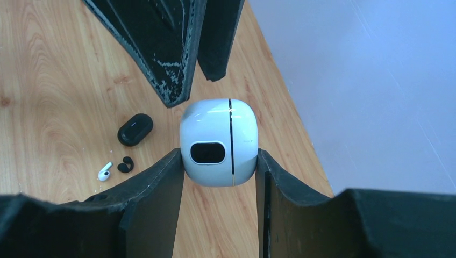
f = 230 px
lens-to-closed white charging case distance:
123 mm
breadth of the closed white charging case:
43 mm
